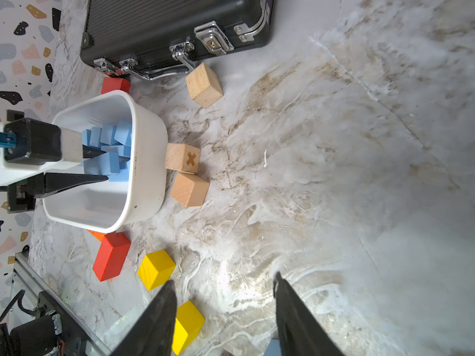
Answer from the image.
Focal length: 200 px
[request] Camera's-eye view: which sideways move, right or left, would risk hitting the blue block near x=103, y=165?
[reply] left
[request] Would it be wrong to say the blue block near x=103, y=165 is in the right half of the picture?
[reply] yes
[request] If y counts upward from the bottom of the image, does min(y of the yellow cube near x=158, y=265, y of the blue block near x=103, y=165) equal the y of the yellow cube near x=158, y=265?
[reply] yes
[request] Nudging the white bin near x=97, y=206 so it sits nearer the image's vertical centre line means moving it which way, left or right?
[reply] right
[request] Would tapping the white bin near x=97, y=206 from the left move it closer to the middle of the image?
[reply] yes
